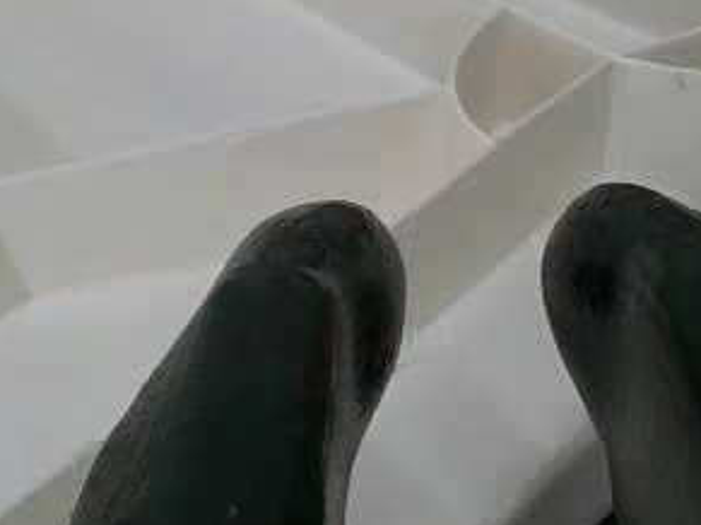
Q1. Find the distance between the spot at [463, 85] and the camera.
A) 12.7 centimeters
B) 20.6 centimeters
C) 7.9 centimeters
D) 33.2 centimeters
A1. B

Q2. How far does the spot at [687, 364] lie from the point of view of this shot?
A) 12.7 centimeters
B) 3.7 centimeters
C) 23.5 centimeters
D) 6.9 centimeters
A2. D

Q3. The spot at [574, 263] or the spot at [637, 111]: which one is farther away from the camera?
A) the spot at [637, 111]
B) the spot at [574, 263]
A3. A

